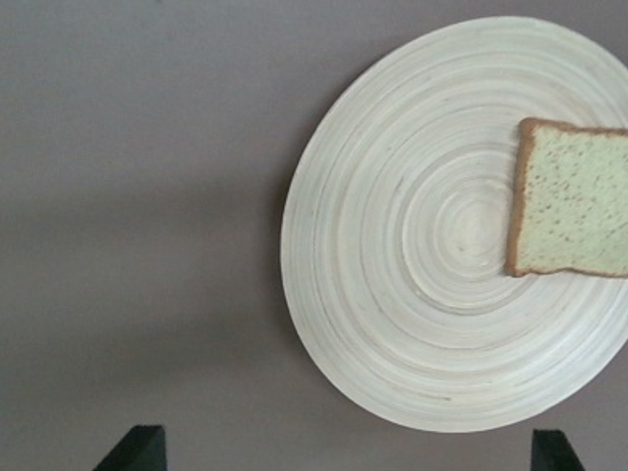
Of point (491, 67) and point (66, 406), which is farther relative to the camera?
point (66, 406)

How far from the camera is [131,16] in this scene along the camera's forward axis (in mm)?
375

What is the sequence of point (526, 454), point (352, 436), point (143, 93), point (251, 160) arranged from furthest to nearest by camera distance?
1. point (526, 454)
2. point (352, 436)
3. point (251, 160)
4. point (143, 93)

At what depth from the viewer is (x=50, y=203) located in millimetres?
396

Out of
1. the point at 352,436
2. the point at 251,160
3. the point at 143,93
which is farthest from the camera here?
the point at 352,436

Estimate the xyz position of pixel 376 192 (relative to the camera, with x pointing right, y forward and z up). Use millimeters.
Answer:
(43, 415, 29)

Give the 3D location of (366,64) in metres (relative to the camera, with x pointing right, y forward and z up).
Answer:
(0.036, 0.410, 0.115)

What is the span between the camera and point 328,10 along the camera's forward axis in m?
0.395

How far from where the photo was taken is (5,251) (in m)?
0.400

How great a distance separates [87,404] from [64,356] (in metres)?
0.038

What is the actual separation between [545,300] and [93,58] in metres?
0.359

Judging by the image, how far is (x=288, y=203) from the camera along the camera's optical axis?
382 millimetres

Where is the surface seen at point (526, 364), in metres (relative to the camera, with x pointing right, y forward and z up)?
(0.166, 0.470, -0.101)

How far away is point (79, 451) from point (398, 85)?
1.065ft

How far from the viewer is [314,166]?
38.2 centimetres

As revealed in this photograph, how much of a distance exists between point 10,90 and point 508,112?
1.025 ft

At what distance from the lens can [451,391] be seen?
46.0 cm

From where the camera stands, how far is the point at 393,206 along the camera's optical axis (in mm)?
425

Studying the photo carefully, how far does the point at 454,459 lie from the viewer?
514 mm

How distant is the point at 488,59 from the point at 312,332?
0.214 m

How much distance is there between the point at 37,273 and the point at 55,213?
4.0 cm

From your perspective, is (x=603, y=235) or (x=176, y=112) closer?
(x=176, y=112)

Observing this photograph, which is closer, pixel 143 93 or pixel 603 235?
pixel 143 93
